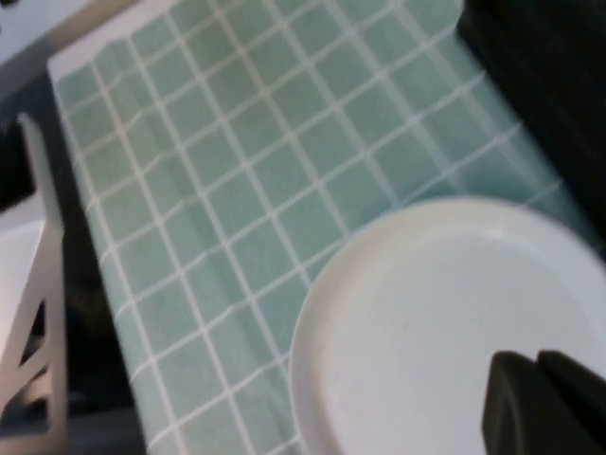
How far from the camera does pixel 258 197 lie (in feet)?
1.442

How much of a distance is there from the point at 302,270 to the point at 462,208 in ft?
0.385

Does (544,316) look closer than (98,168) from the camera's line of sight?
Yes

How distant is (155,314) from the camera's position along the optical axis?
425mm

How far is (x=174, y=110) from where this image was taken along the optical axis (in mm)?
493

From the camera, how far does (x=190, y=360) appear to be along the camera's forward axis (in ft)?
1.323

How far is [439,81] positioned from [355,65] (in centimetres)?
6.8

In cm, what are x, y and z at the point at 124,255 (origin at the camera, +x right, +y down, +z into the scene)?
(-13.4, 1.7, 45.2)

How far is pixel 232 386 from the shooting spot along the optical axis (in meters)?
0.389

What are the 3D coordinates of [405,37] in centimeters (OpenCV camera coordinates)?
(8.8, -15.6, 45.7)

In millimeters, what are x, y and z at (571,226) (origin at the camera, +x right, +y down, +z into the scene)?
(176, -5, 367)

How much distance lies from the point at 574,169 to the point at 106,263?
344mm

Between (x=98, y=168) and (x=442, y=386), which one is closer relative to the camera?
(x=442, y=386)

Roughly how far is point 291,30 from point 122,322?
0.908ft

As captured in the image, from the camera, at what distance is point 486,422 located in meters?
0.115

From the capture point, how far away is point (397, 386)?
1.171 ft

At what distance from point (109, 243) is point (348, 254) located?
0.654 ft

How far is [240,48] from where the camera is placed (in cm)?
49.8

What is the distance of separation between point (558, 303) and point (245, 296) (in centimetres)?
20.5

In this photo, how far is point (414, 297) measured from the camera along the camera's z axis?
0.374 m

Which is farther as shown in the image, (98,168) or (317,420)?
(98,168)
